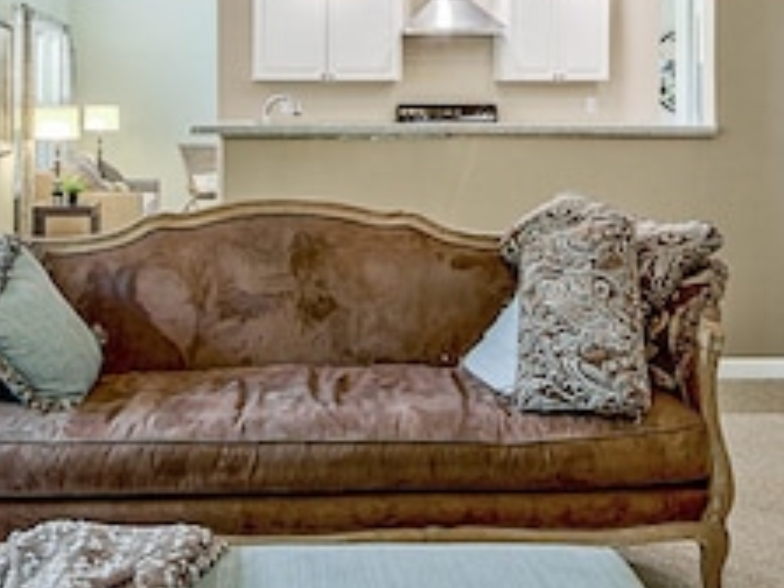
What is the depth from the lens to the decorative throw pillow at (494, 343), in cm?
299.2
